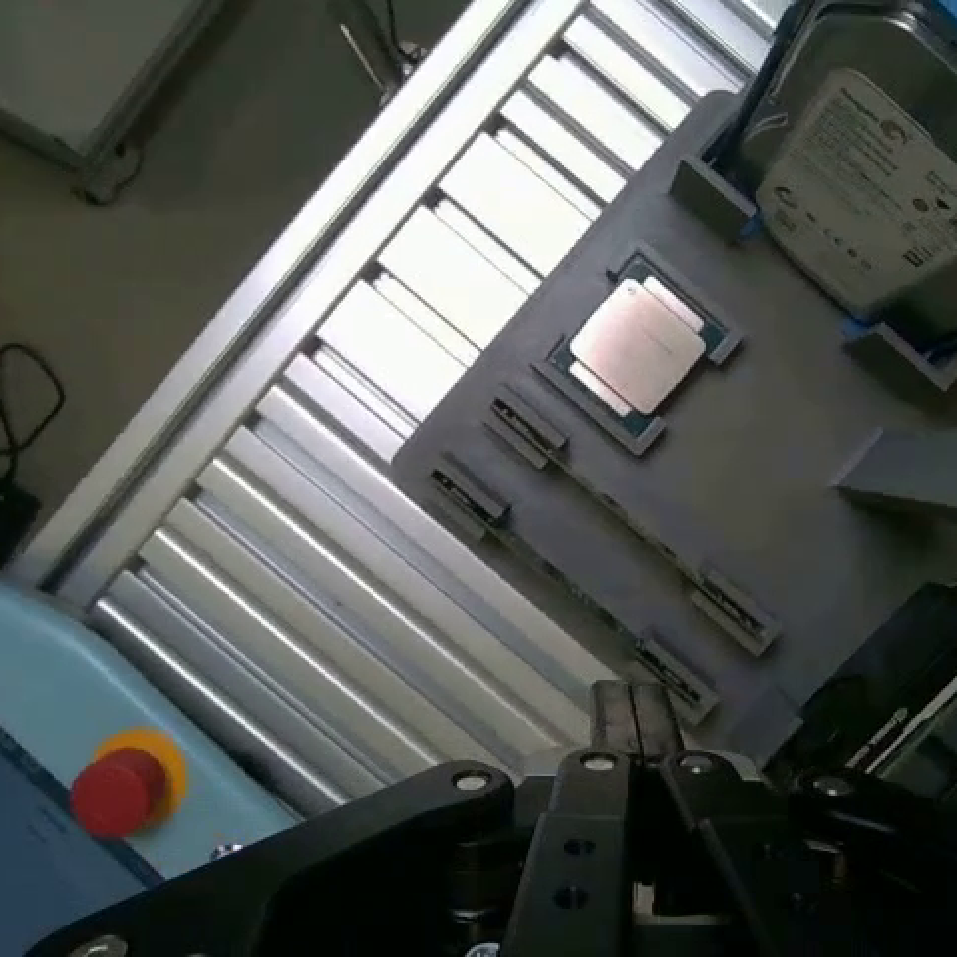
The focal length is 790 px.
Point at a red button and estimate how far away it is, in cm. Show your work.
Pixel: (116, 788)
Edges: (102, 759), (137, 828)
Span in pixels = √((137 - 102)² + (828 - 759)²) = 77 px
Actual span ≈ 2.8 cm
Depth = focal length × actual span / span in pixels = 790 × 2.8 / 77 = 28.7 cm
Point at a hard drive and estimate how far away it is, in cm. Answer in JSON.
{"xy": [884, 180], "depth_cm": 22.1}
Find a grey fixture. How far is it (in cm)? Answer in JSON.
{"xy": [784, 501], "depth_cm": 32.0}
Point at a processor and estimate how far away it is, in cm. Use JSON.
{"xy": [635, 345], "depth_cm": 30.4}
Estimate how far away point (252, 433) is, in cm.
33.4
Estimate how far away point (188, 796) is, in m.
0.296
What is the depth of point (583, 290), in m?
0.319
